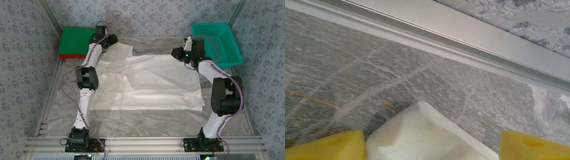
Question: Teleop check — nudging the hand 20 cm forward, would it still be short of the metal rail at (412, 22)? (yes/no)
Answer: no

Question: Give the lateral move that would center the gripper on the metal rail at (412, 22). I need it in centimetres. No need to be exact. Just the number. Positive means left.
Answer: 1

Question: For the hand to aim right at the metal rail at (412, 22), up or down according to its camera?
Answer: up

